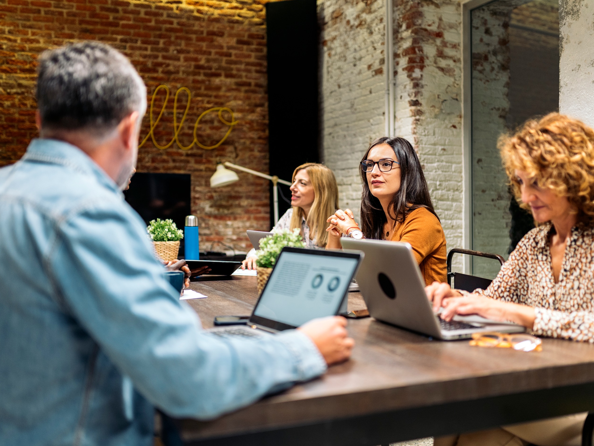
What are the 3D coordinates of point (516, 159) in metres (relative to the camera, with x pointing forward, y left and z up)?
(1.46, -0.58, 0.17)

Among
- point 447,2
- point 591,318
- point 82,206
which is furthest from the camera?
point 447,2

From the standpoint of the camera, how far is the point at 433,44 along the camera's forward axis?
4390 millimetres

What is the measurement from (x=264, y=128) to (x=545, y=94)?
2.98 m

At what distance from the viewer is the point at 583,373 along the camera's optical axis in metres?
1.06

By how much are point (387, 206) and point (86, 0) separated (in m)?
4.24

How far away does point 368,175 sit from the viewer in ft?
8.62

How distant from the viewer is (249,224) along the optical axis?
5.87m

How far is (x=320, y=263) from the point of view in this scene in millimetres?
1281

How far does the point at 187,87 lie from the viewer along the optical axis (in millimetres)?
5680

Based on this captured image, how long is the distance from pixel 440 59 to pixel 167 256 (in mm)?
2946

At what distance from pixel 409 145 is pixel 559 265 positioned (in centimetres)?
123

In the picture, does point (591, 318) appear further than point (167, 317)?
Yes

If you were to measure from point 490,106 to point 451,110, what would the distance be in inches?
12.1

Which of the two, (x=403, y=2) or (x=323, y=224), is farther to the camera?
(x=403, y=2)

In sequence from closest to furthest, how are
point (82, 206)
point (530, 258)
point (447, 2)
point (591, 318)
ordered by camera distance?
1. point (82, 206)
2. point (591, 318)
3. point (530, 258)
4. point (447, 2)

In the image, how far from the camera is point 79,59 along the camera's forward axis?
88 centimetres

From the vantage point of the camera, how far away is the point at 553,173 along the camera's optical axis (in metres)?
1.37

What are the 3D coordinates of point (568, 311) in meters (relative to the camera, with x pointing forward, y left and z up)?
(1.43, -0.70, -0.23)

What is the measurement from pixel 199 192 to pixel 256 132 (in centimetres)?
87

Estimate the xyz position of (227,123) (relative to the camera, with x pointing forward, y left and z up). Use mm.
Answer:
(5803, 712, 1022)

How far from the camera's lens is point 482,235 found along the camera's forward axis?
442 centimetres

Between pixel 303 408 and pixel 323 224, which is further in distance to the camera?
pixel 323 224
